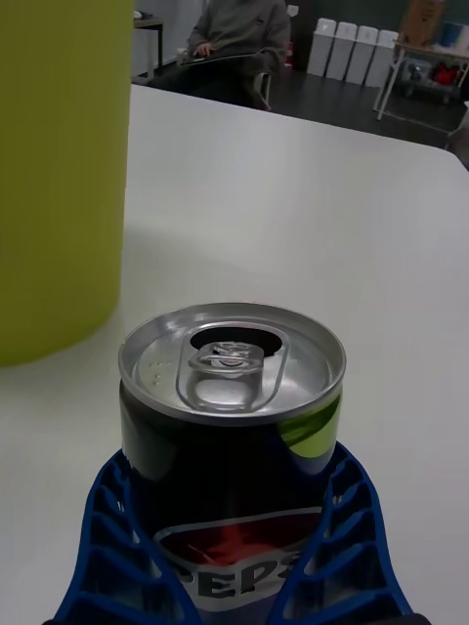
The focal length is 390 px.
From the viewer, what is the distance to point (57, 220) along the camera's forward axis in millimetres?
200

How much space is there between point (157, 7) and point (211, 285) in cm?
414.2

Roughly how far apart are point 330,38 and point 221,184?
491.5 cm

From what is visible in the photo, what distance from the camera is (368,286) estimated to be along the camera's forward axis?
36.4cm

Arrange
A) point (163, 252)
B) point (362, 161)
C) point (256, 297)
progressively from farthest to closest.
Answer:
point (362, 161), point (163, 252), point (256, 297)

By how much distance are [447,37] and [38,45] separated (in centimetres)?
419.4

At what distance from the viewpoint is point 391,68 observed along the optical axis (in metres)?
3.698

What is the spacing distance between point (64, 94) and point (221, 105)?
2.262 ft

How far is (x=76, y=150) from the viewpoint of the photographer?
0.611 ft

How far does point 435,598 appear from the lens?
0.177 meters

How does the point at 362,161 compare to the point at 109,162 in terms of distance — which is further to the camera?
the point at 362,161

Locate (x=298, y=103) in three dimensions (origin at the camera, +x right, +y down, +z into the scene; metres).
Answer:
(0.653, -2.040, 3.653)

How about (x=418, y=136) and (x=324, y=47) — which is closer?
(x=418, y=136)

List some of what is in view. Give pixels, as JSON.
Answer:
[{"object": "can", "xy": [233, 438]}]

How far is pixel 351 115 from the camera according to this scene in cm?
352.5

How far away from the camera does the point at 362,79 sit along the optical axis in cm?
439.2

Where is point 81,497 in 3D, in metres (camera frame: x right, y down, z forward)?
(-0.075, 0.092, 0.191)

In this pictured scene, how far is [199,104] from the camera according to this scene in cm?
75.6
